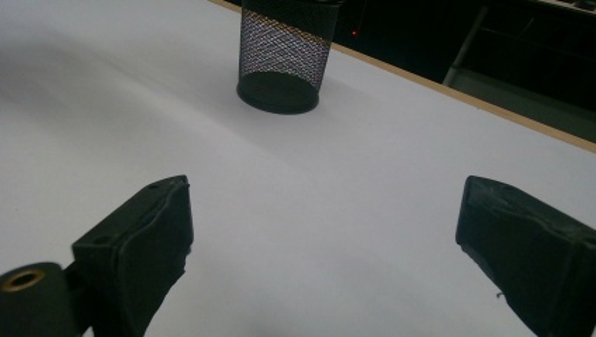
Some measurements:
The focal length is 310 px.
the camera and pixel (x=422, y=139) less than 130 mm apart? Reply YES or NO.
NO.
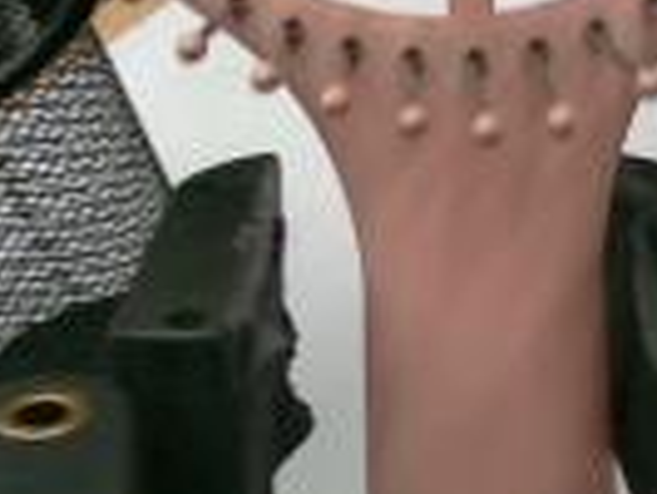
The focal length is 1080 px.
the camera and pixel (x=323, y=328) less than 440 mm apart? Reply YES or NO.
YES.
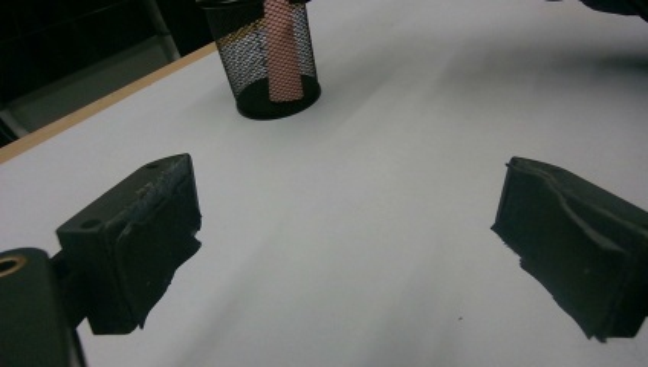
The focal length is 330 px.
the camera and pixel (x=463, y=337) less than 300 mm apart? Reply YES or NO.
YES.
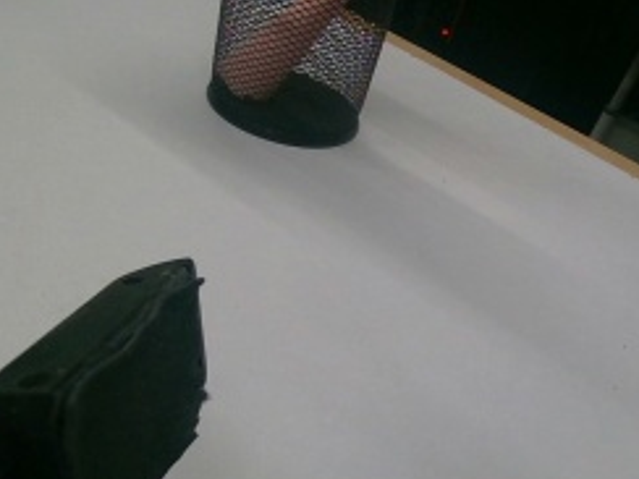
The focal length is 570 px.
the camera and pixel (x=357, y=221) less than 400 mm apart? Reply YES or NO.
YES.
